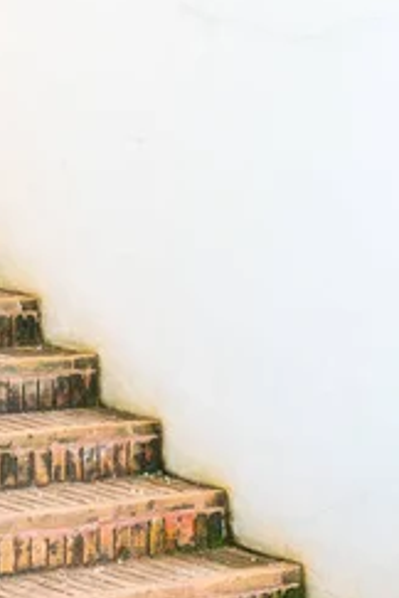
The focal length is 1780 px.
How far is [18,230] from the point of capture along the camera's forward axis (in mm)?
7528

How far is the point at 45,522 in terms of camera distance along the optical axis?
5971 millimetres

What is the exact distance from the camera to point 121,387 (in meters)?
7.00

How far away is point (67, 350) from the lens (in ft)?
23.8

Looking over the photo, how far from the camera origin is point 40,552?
19.4 feet

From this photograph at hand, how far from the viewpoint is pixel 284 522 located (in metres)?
6.24

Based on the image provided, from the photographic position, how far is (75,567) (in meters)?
5.99

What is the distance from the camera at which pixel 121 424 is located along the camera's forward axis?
6.68 meters

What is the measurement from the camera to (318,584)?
612 cm
